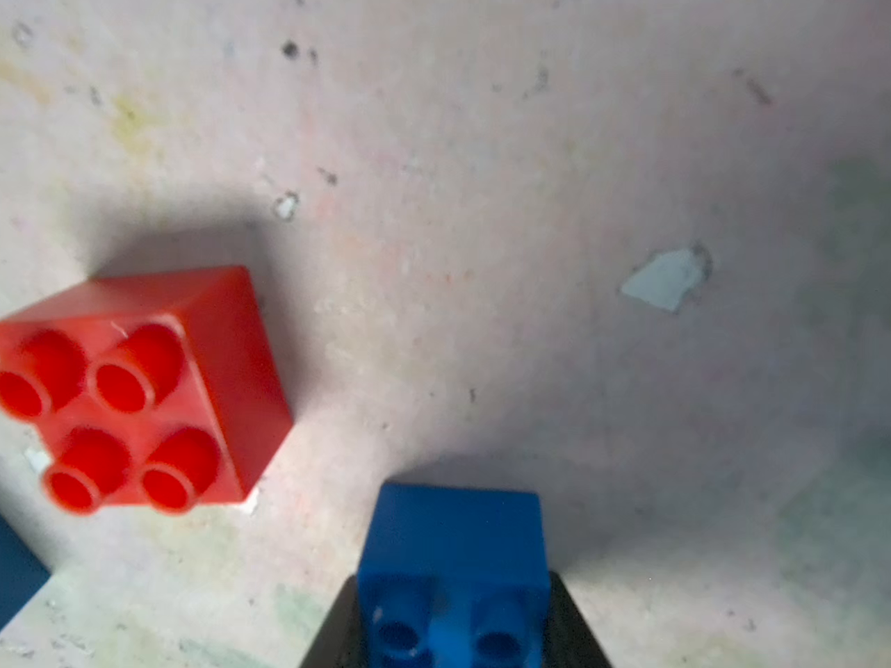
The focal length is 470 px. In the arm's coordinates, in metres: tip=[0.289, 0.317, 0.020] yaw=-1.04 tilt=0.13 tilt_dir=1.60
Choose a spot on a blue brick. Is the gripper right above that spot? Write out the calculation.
Blue brick: at (454, 550)
Going straight down, the gripper lands at: (443, 589)
Offset right in the image ≈ 0.003 m
Offset up in the image ≈ 0.018 m
Image right, in the arm's axes = (cos(yaw), sin(yaw)) = (cos(-1.04), sin(-1.04)) = (0.506, -0.862)
Image up, in the arm's axes = (-sin(yaw), cos(yaw)) = (0.862, 0.506)
Move = offset right × image right + offset up × image up = 0.003 × (0.506, -0.862) + 0.018 × (0.862, 0.506) = (0.017, 0.007) m
Target = tip + move = (0.289, 0.317) + (0.017, 0.007) = (0.306, 0.324) m
Distance to move = √(0.017² + 0.007²) = 0.018 m
Lined up (within 0.02 m)? 0.018 < 0.02, so yes
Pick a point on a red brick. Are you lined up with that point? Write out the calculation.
Red brick: at (142, 389)
Going straight down, the gripper lands at: (443, 589)
Offset right in the image ≈ -0.044 m
Offset up in the image ≈ 0.048 m
Image right, in the arm's axes = (cos(yaw), sin(yaw)) = (cos(-1.04), sin(-1.04)) = (0.506, -0.862)
Image up, in the arm's axes = (-sin(yaw), cos(yaw)) = (0.862, 0.506)
Move = offset right × image right + offset up × image up = -0.044 × (0.506, -0.862) + 0.048 × (0.862, 0.506) = (0.019, 0.062) m
Target = tip + move = (0.289, 0.317) + (0.019, 0.062) = (0.308, 0.379) m
Distance to move = √(0.019² + 0.062²) = 0.065 m
Lined up (within 0.02 m)? 0.065 ≥ 0.02, so no
